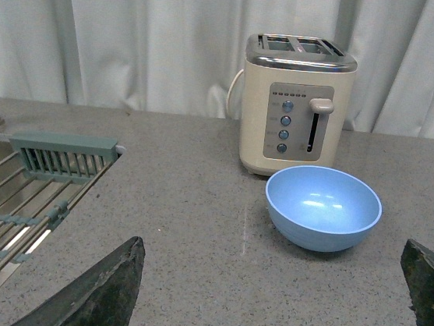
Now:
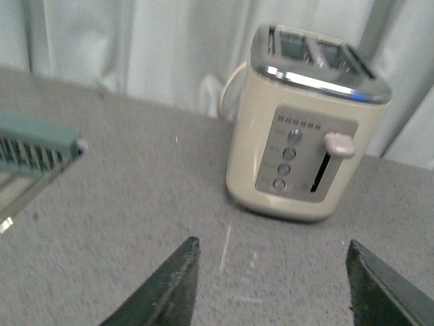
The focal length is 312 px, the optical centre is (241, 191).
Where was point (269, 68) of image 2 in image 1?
[261, 57]
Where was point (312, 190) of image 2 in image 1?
[308, 150]
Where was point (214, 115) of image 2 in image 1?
[223, 117]
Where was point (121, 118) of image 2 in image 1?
[146, 128]
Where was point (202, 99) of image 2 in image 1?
[211, 105]
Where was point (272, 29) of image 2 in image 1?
[260, 35]
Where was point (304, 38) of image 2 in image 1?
[287, 39]
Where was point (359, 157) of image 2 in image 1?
[341, 117]
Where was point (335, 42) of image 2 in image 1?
[312, 39]
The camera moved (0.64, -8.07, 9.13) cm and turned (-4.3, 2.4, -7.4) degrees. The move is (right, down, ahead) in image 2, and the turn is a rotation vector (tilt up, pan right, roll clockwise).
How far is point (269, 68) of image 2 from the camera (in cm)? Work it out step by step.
In image 1: (261, 57)
Lens distortion: small
Without the rotation = (261, 57) rotated by (4.3, -2.4, 7.4) degrees = (268, 32)
Parallax in y = 32 - 68 = -36 px
Pixels from centre = 32 - 191 = -159 px
Depth = (focal length * move down - pixels from centre * move ahead) / parallax = (312 * (-8.07) - (-159) * 9.13) / (-36) = (-2517.84 - (-1451.67)) / (-36) = -1066.17 / (-36) = 29.6 cm
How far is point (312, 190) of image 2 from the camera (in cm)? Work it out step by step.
In image 1: (308, 150)
Lens distortion: small
Without the rotation = (308, 150) rotated by (4.3, -2.4, 7.4) degrees = (301, 135)
Parallax in y = 135 - 190 = -55 px
Pixels from centre = 135 - 191 = -56 px
Depth = (focal length * move down - pixels from centre * move ahead) / parallax = (312 * (-8.07) - (-56) * 9.13) / (-55) = (-2517.84 - (-511.28)) / (-55) = -2006.56 / (-55) = 36.5 cm
